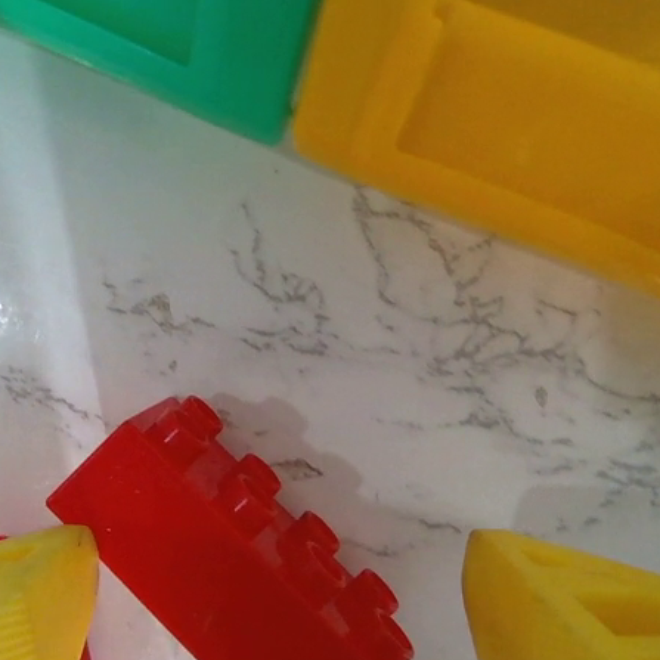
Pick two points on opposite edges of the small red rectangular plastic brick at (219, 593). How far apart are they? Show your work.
Actual size ≈ 2.9 cm
Opposite edges: (177, 636), (296, 518)
Apparent size = √((296 − 177)² + (636 − 518)²) = 168 px
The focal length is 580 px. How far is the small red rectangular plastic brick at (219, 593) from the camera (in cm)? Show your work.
Depth = focal length × actual size / apparent size = 580 × 2.9 / 168 = 10.0 cm
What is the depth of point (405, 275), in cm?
11.8
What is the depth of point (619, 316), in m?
0.116
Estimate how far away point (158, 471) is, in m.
0.093
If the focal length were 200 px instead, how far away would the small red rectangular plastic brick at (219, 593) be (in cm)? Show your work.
Depth = focal length × actual size / apparent size = 200 × 2.9 / 168 = 3.5 cm
